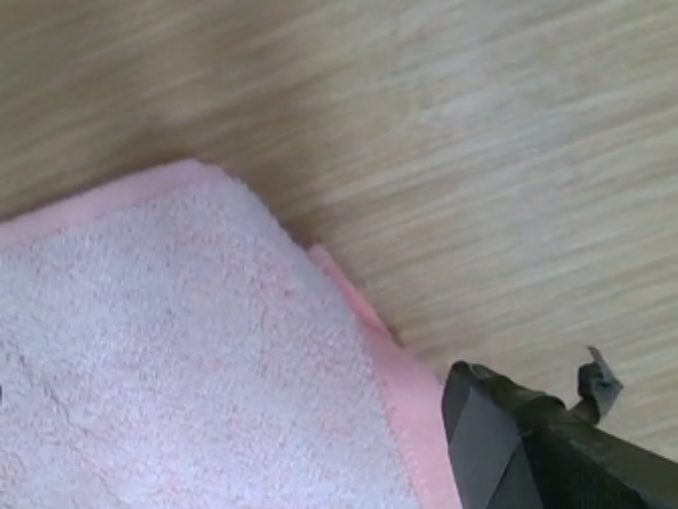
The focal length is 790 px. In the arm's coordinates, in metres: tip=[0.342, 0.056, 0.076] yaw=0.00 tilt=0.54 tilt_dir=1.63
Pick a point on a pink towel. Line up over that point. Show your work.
Pink towel: pixel (220, 455)
Spot straight below the gripper: (229, 275)
Offset right in the picture ~ -0.003 m
Offset up in the picture ~ -0.056 m
Picture right, in the arm's axes = (cos(yaw), sin(yaw)) = (cos(0.00), sin(0.00)) = (1.000, 0.000)
Picture up, in the arm's axes = (-sin(yaw), cos(yaw)) = (0.000, 1.000)
Move = offset right * picture right + offset up * picture up = -0.003 * (1.000, 0.000) + (-0.056) * (0.000, 1.000) = (-0.003, -0.056) m
Target = tip + move = (0.342, 0.056) + (-0.003, -0.056) = (0.339, 0.000) m
Length of the move = sqrt((-0.003)**2 + (-0.056)**2) = 0.056 m
Already lined up (within 0.02 m)? 0.056 >= 0.02, so no
